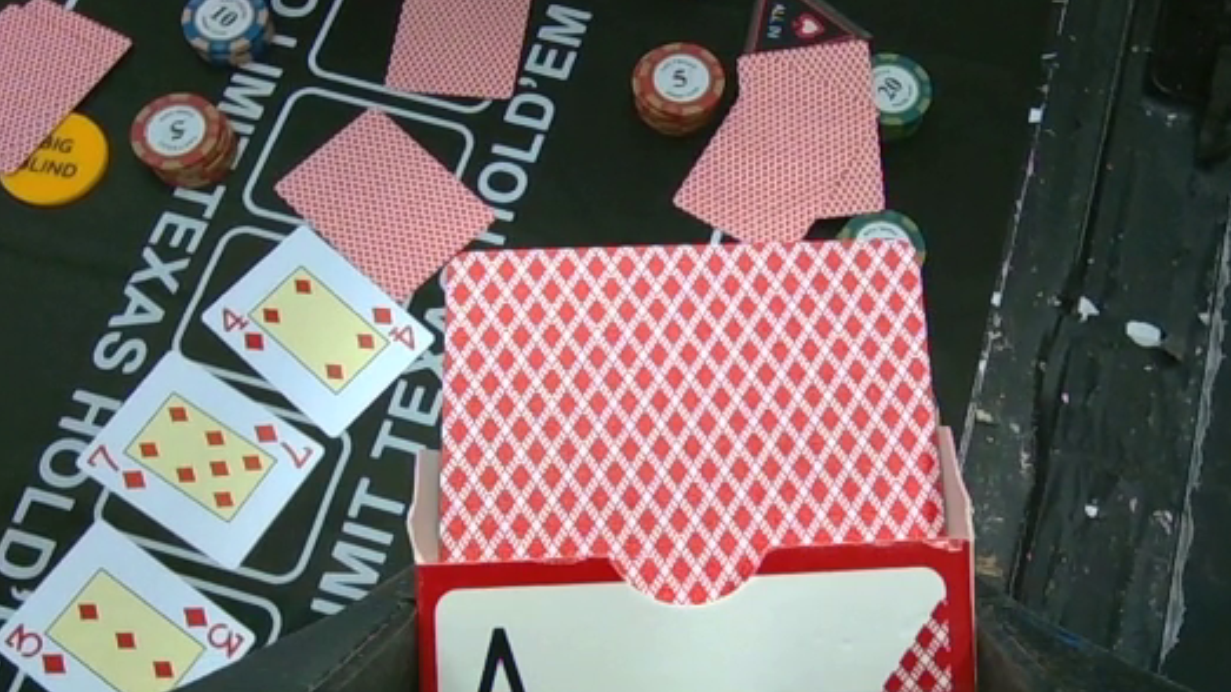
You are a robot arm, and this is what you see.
Q1. Of the yellow chip at (67,163) or the red-backed card at (370,191), which would a right-moving sweep hit last?
A1. the red-backed card

Q2. Going to the red-backed card at (370,191) after the yellow chip at (67,163), would the gripper head right or left?
A2. right

